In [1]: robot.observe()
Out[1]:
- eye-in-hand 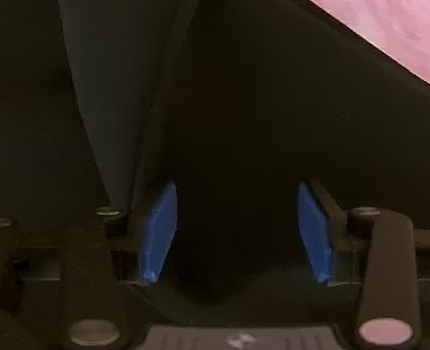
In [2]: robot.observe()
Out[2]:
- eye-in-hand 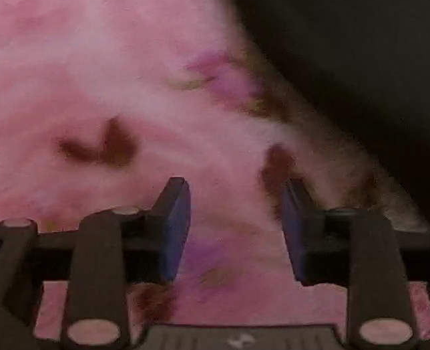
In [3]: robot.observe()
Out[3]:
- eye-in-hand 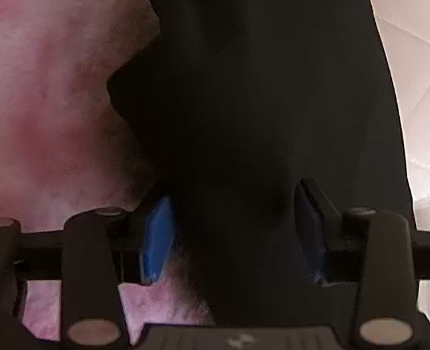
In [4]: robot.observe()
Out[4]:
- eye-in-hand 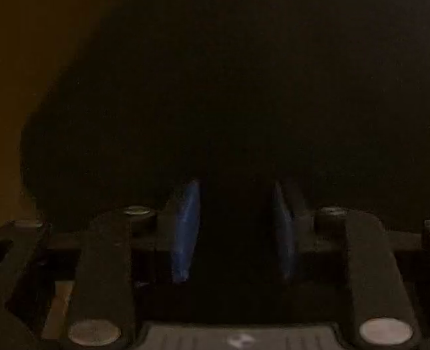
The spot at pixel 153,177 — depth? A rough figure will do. ~17 centimetres
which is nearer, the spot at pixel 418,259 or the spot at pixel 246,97 the spot at pixel 418,259
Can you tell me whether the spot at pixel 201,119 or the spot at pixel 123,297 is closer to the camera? the spot at pixel 123,297
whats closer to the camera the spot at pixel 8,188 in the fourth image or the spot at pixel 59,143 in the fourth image the spot at pixel 59,143 in the fourth image
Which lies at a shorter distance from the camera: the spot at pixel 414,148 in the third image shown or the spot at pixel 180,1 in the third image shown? the spot at pixel 180,1 in the third image shown
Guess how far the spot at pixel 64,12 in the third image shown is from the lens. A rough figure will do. ~17 centimetres
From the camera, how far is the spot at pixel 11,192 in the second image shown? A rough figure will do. ~15 centimetres
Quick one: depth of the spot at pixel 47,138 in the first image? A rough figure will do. ~18 centimetres
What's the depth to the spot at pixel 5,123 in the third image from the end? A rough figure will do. ~16 centimetres
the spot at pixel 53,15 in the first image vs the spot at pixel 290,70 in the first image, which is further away the spot at pixel 290,70 in the first image
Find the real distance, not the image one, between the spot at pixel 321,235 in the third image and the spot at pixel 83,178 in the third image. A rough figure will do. ~10 centimetres
